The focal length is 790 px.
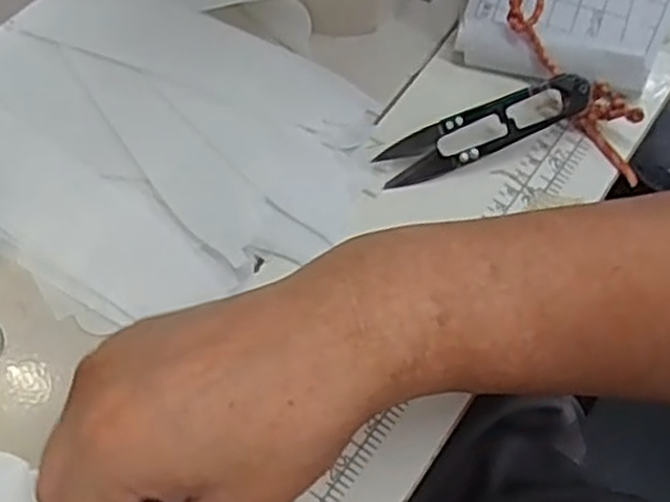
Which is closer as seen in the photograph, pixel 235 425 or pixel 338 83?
pixel 235 425

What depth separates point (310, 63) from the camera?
0.39m

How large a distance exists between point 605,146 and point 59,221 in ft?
0.81

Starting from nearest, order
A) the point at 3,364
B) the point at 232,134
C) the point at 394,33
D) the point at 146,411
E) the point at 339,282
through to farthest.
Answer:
the point at 146,411 → the point at 339,282 → the point at 3,364 → the point at 232,134 → the point at 394,33

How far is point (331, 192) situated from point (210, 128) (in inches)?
2.40

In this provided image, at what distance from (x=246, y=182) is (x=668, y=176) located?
0.41 m

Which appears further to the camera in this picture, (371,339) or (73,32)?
(73,32)

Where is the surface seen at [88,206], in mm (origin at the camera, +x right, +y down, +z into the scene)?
(-106, -19, 348)

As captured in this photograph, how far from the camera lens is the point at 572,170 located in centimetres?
36.4

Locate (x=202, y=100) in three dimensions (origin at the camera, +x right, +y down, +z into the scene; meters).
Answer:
(-0.059, -0.067, 0.365)

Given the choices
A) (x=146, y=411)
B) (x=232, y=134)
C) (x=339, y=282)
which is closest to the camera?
(x=146, y=411)

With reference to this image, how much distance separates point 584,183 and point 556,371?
142 millimetres

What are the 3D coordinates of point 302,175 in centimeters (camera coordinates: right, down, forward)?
(-1.4, -3.3, 35.7)

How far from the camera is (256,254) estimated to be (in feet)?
1.12

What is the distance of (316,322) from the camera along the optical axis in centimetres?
23.4

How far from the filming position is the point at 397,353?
0.754 ft

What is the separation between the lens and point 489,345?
23.5 centimetres

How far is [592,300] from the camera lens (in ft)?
0.79

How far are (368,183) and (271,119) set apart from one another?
5.4cm

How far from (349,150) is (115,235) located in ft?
0.36

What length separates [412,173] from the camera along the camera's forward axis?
1.173 ft

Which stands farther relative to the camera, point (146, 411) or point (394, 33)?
point (394, 33)

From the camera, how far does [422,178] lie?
0.36m
